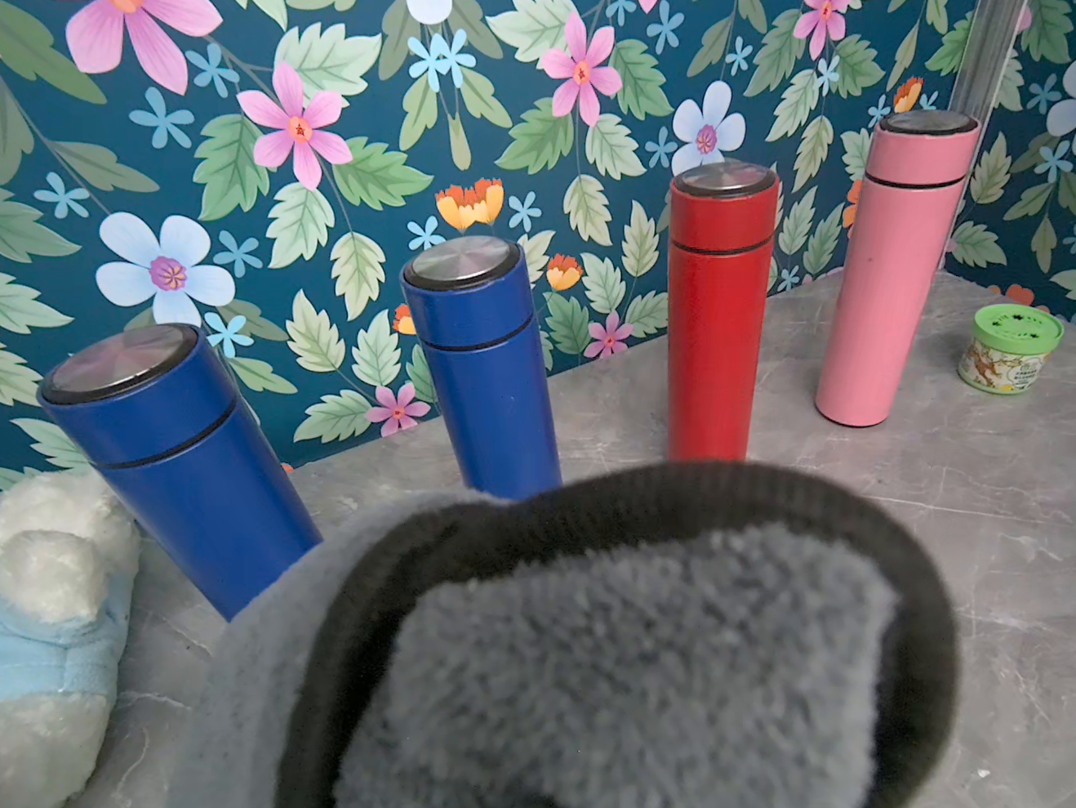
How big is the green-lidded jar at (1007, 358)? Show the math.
Physical size ≈ 8.2 cm
Endpoints: (996, 393), (1025, 306)
Size in pixels = sqrt((1025 - 996)^2 + (393 - 306)^2) = 92 px
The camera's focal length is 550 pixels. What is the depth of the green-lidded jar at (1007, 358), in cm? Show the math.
Distance from the camera = focal length * physical size / size in pixels = 550 * 8.2 / 92 = 49.0 cm
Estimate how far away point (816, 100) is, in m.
0.590
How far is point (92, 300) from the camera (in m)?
0.423
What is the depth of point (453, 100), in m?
0.455
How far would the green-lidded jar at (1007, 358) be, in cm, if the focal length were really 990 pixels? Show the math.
Distance from the camera = focal length * physical size / size in pixels = 990 * 8.2 / 92 = 88.2 cm
